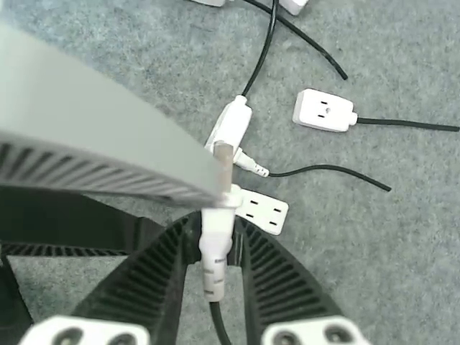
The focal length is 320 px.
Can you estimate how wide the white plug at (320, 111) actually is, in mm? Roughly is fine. Approximately 32 millimeters.
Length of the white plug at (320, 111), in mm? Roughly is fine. About 59 millimeters.
